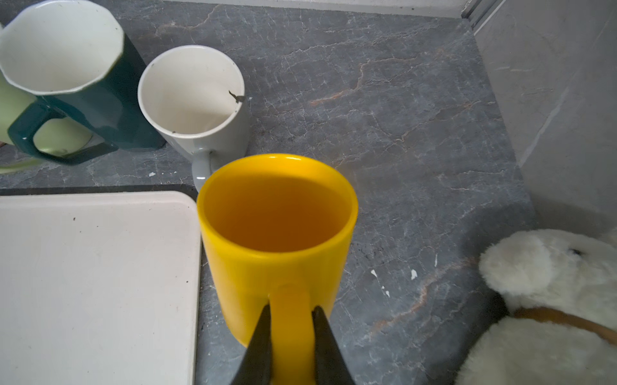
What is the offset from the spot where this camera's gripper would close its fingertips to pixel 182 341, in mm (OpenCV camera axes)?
(-112, 84, 115)

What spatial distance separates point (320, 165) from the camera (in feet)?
0.359

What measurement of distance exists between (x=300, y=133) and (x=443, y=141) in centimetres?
20.5

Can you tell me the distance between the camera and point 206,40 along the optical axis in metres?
0.314

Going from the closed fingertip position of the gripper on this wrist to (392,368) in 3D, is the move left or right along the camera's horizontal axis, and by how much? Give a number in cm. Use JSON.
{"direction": "right", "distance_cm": 10.0}

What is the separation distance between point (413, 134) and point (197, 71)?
27.9 cm

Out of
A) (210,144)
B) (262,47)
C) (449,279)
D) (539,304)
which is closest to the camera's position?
(210,144)

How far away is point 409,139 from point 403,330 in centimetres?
22.5

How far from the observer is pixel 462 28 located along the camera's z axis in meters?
0.379

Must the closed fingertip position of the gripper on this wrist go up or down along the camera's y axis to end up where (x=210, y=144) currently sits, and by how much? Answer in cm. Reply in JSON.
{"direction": "up", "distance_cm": 8.6}

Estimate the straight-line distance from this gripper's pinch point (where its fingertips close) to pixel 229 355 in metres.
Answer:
0.168

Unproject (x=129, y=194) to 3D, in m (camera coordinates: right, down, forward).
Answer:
(-0.182, 0.002, 0.235)

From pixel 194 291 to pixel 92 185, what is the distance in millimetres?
163

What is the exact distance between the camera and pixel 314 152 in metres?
0.282

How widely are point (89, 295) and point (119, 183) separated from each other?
0.361 ft

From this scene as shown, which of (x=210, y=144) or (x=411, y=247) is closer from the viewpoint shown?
(x=210, y=144)

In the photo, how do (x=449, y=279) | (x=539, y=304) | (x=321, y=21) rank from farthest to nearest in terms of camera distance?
(x=321, y=21), (x=449, y=279), (x=539, y=304)

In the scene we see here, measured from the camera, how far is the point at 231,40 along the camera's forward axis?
1.045ft

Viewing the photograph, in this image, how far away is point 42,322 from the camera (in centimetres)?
20.3

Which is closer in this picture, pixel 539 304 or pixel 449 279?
pixel 539 304

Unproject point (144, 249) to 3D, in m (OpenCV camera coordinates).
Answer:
(-0.161, 0.056, 0.229)

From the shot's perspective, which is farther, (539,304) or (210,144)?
(539,304)

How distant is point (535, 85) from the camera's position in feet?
1.042

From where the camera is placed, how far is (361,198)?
271mm

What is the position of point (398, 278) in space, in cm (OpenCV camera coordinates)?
(11.8, 9.3, 25.0)

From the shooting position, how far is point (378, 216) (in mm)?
267

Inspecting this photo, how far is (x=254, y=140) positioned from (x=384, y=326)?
9.98 inches
